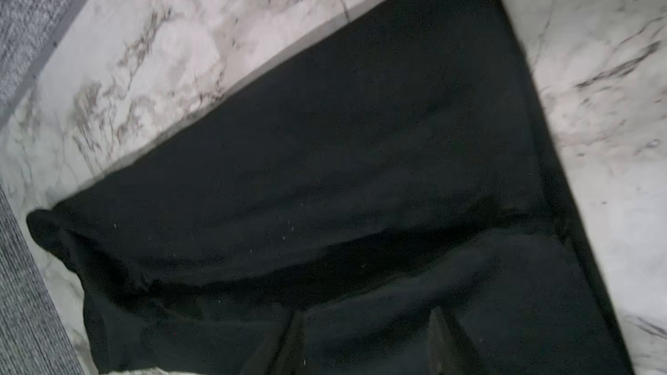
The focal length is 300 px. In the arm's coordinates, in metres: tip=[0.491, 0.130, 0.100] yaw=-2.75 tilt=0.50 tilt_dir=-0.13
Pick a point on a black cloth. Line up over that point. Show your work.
Black cloth: at (365, 195)
Where the gripper would land: (438, 218)
Error right in the image ≈ -0.047 m
Error up in the image ≈ 0.006 m
Image right, in the arm's axes = (cos(yaw), sin(yaw)) = (cos(-2.75), sin(-2.75)) = (-0.924, -0.382)
Image up, in the arm's axes = (-sin(yaw), cos(yaw)) = (0.382, -0.924)
Move = error right · image right + error up · image up = -0.047 · (-0.924, -0.382) + 0.006 · (0.382, -0.924) = (0.046, 0.012) m
New position = tip + move = (0.491, 0.130) + (0.046, 0.012) = (0.537, 0.142) m
Distance to move = √(0.046² + 0.012²) = 0.048 m
Lined up to begin with (within 0.02 m)? 0.048 ≥ 0.02, so no
